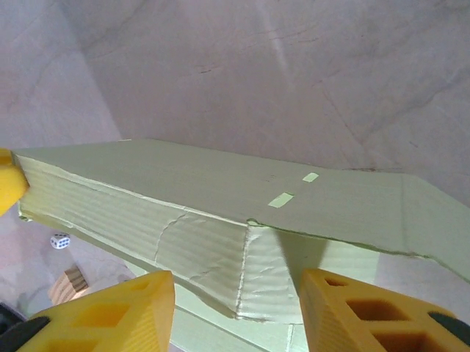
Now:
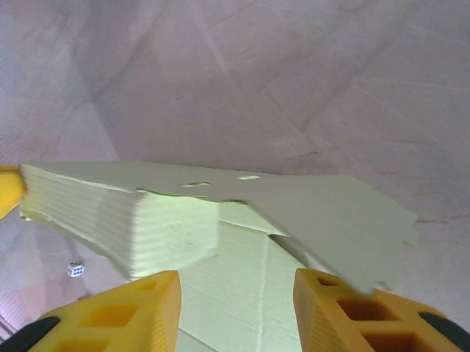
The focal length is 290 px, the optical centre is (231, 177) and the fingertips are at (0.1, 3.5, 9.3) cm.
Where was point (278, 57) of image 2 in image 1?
[344, 49]
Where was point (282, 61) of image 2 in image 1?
[349, 54]
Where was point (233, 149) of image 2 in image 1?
[270, 145]
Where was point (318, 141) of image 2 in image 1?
[378, 157]
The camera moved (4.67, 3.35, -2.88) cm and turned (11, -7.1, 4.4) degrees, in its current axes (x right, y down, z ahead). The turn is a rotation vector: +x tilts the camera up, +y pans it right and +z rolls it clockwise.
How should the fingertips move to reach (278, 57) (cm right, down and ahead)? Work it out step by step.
Same point in image 1: (344, 49)
Lens distortion: small
Corrected for the turn = (344, 49) rotated by (-11, 7.1, -4.4) degrees = (370, 97)
Disparity in x = 370 - 278 = 92 px
Pixels from centre = 370 - 231 = 139 px
Depth = (focal length × move right - pixels from centre × move ahead) / disparity = (290 × 4.67 - 139 × (-2.88)) / 92 = (1354.3 - (-400.32)) / 92 = 1754.62 / 92 = 19.1 cm
Right of the camera = (x - centre x) × depth / focal length = (278 - 231) × 19.1 / 290 = 3.1 cm
Down from the camera = (y - centre y) × depth / focal length = (57 - 177) × 19.1 / 290 = -7.9 cm
From the fingertips = (right, down, depth) - fingertips = (3.1, -7.9, 19.1) - (0.1, 3.5, 9.3) = (3.0, -11.4, 9.8) cm
Between the fingers? no
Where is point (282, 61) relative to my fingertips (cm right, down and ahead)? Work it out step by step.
Same point in image 1: (349, 54)
Lens distortion: small
Corrected for the turn = (349, 54) rotated by (-11, 7.1, -4.4) degrees = (376, 101)
Disparity in x = 376 - 282 = 94 px
Pixels from centre = 376 - 231 = 145 px
Depth = (focal length × move right - pixels from centre × move ahead) / disparity = (290 × 4.67 - 145 × (-2.88)) / 94 = (1354.3 - (-417.6)) / 94 = 1771.9 / 94 = 18.9 cm
Right of the camera = (x - centre x) × depth / focal length = (282 - 231) × 18.9 / 290 = 3.3 cm
Down from the camera = (y - centre y) × depth / focal length = (61 - 177) × 18.9 / 290 = -7.6 cm
From the fingertips = (right, down, depth) - fingertips = (3.3, -7.6, 18.9) - (0.1, 3.5, 9.3) = (3.2, -11.1, 9.6) cm
Between the fingers? no
